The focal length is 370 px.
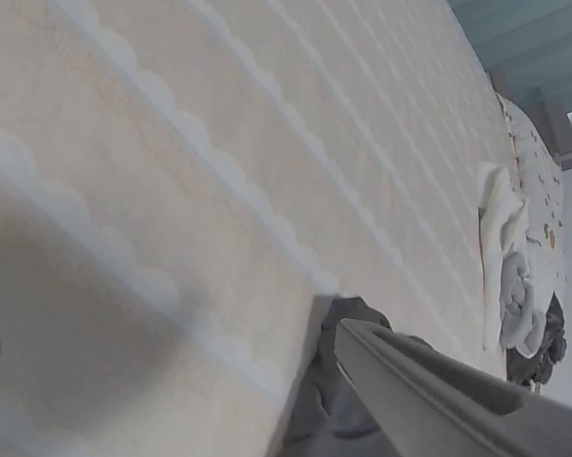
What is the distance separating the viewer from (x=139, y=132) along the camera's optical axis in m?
0.15

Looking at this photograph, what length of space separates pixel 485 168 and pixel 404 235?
39.1 cm

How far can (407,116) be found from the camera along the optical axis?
0.44m

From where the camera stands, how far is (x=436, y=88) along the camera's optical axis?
0.59 m

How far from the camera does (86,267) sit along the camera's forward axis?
13.1 cm

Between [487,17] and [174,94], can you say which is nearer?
[174,94]

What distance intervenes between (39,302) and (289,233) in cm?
15.1

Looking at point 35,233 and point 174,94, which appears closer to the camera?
point 35,233

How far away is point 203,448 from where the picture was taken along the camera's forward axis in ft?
0.55

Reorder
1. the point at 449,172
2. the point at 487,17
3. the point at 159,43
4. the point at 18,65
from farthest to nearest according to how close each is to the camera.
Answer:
the point at 487,17 > the point at 449,172 > the point at 159,43 > the point at 18,65

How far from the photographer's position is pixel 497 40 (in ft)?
4.71

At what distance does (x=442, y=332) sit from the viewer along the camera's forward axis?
1.423 feet

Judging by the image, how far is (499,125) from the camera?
1.12 metres

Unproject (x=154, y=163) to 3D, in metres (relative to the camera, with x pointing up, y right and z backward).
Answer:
(0.029, -0.060, -0.160)

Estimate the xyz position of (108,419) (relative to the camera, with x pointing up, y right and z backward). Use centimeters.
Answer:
(-8.0, -6.5, -13.2)

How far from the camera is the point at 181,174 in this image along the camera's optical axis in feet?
0.56

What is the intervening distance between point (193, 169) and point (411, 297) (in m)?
0.27

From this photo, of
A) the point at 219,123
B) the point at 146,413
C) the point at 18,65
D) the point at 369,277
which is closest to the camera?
the point at 18,65

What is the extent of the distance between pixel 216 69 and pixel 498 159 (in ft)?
3.08

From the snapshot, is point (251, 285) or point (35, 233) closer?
point (35, 233)

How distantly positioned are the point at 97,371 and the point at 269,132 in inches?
6.56

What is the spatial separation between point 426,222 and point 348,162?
0.17 metres

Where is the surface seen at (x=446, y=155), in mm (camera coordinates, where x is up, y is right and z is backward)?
(97, 237, -540)
